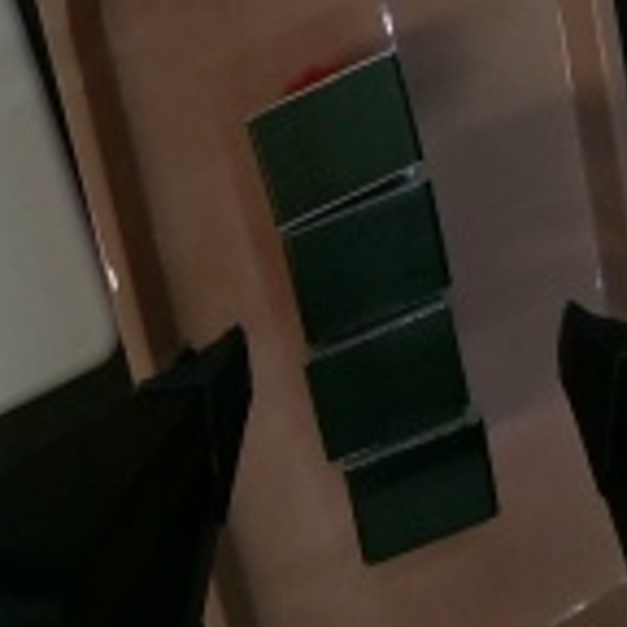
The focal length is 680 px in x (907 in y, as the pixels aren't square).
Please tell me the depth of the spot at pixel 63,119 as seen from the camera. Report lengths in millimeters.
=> about 186 millimeters
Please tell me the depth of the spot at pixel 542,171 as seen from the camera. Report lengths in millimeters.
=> about 194 millimeters
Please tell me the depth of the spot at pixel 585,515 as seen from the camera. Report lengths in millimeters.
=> about 213 millimeters
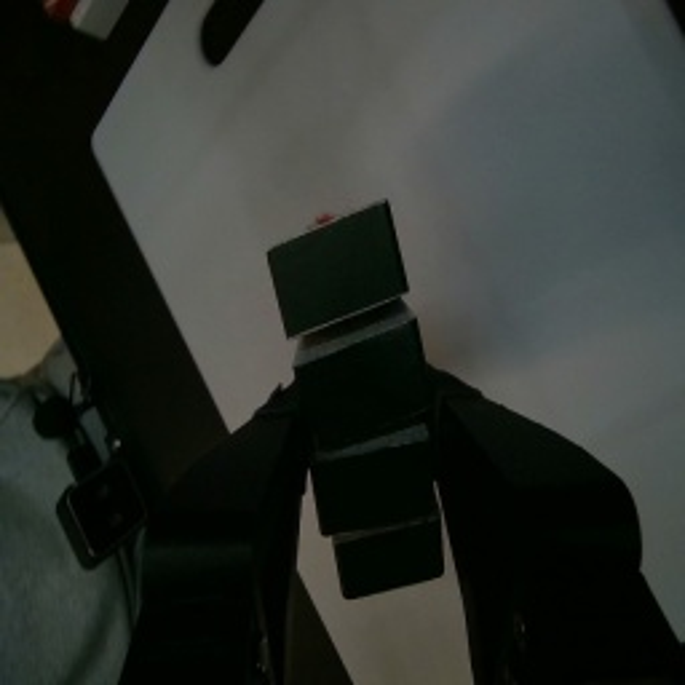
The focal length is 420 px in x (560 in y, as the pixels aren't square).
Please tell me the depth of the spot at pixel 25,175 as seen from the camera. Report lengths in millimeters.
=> about 330 millimeters
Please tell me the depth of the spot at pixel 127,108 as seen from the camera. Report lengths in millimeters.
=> about 276 millimeters
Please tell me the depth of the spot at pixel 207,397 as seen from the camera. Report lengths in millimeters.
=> about 291 millimeters
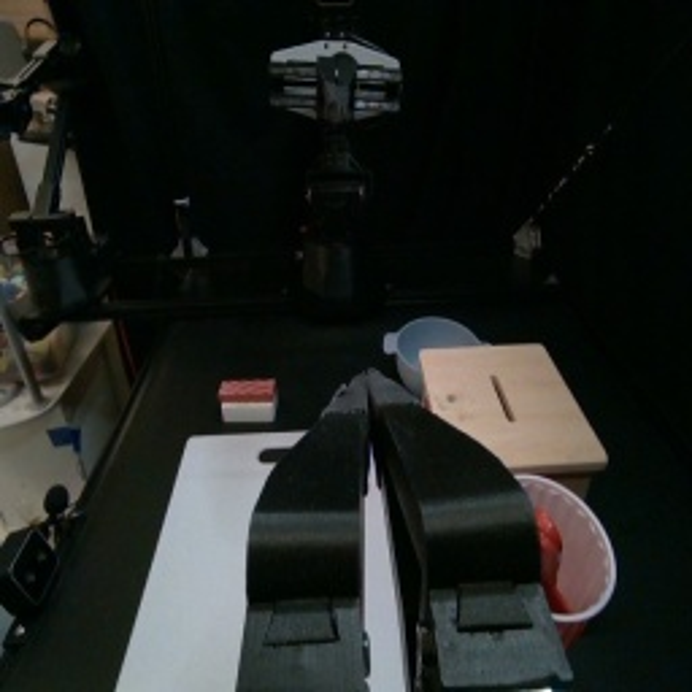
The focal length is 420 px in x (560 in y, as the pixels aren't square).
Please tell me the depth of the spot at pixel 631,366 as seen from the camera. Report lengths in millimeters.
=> about 644 millimeters
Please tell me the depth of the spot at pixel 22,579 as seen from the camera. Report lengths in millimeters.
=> about 382 millimeters
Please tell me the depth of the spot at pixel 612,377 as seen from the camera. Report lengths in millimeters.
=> about 641 millimeters
